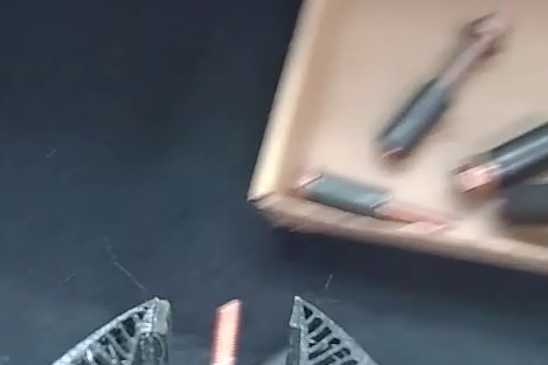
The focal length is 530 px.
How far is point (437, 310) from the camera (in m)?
0.233
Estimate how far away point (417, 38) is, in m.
0.265
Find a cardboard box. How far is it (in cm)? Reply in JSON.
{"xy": [379, 23], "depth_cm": 27.3}
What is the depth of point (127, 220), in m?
0.300
